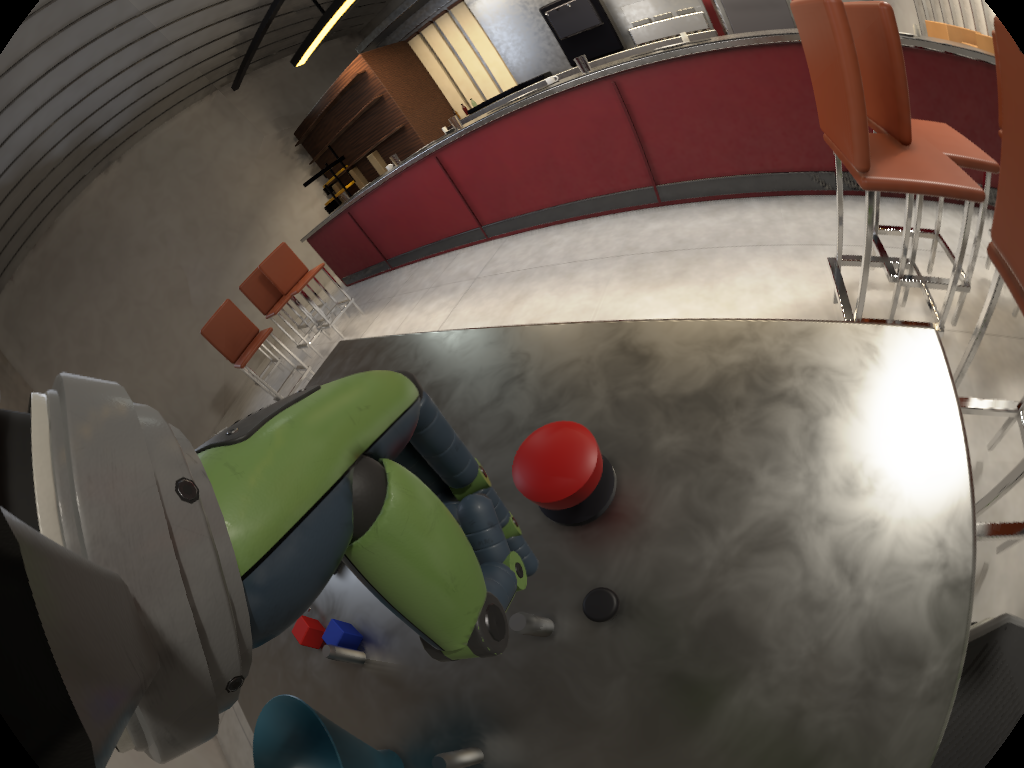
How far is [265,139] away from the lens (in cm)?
474.1

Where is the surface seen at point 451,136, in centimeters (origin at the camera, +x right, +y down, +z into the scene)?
(-46.7, -190.9, 236.1)

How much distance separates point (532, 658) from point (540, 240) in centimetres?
283.1

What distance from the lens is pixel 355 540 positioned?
7.2 cm

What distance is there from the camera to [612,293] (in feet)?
6.16

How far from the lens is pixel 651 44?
266.2 centimetres

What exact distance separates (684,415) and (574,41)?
5015 millimetres

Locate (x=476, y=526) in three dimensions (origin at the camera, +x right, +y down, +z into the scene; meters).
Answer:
(-0.014, 0.055, 0.133)

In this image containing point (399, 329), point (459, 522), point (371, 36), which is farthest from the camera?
point (371, 36)

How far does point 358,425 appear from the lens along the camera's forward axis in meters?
0.08

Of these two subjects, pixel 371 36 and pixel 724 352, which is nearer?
pixel 724 352

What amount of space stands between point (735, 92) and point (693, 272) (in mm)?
1178

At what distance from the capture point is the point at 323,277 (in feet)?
20.46

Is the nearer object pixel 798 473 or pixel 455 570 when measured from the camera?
pixel 455 570

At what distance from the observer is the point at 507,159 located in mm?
2430

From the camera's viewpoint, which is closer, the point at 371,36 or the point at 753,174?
the point at 753,174

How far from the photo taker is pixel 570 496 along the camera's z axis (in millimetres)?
308

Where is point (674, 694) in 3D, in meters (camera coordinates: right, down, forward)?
(0.132, 0.252, 0.201)

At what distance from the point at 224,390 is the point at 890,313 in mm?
7499

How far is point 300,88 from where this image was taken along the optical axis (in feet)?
16.26

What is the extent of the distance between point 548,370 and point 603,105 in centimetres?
221.1

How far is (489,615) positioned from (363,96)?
6.34 meters

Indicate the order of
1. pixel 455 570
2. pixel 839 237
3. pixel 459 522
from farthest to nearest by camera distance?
1. pixel 839 237
2. pixel 459 522
3. pixel 455 570
